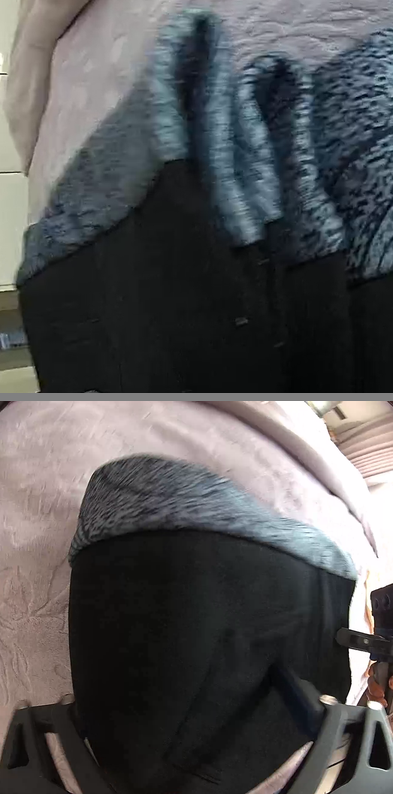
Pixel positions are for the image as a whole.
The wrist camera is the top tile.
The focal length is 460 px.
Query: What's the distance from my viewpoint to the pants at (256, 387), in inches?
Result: about 3.4 in
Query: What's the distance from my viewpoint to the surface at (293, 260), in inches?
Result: about 3.4 in
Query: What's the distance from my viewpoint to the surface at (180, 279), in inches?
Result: about 4.1 in
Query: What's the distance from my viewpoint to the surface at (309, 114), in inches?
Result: about 3.7 in
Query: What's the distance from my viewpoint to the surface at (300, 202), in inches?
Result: about 3.5 in
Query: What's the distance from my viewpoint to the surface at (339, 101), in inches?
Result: about 3.6 in
